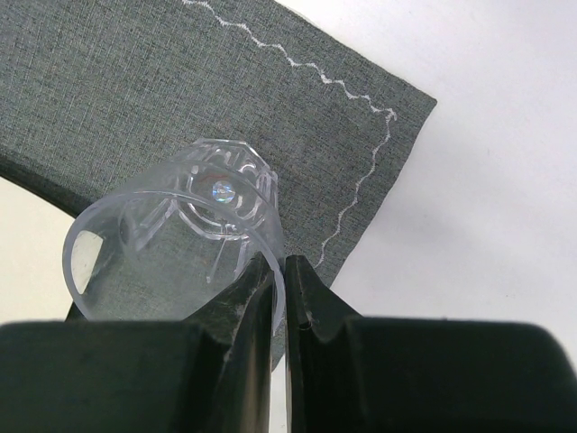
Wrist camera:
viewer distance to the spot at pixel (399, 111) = 20.7 cm
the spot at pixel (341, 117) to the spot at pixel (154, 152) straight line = 11.3 cm
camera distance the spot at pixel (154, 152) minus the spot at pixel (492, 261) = -3.4 cm
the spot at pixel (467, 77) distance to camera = 20.3 cm
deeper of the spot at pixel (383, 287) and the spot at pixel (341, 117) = The spot at pixel (383, 287)
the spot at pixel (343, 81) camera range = 20.1 cm
